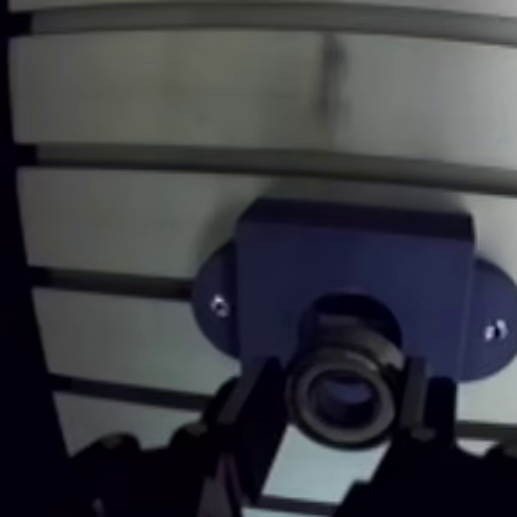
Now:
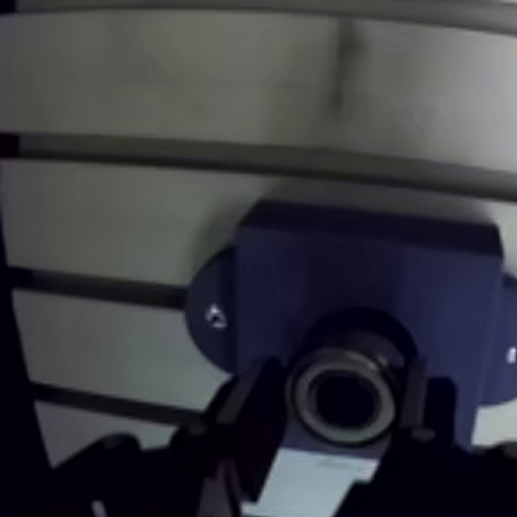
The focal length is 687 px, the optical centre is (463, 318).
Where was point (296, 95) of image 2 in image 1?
[288, 103]
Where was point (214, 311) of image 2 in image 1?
[218, 300]
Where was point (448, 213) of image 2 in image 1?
[428, 205]
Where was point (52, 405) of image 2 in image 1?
[70, 395]
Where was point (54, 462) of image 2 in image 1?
[70, 450]
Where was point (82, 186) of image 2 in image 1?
[96, 190]
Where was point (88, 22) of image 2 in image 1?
[97, 41]
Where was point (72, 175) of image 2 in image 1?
[86, 181]
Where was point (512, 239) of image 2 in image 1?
[484, 226]
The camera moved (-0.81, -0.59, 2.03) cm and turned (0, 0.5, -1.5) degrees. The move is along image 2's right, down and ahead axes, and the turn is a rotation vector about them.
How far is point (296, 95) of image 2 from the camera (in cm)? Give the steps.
Match in image 1: (288, 103)
Lens distortion: too large to triangulate
Estimated depth ≈ 18.7 cm
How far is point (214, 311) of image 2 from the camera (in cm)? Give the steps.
Match in image 1: (218, 300)
Lens distortion: too large to triangulate
Estimated depth ≈ 21.1 cm
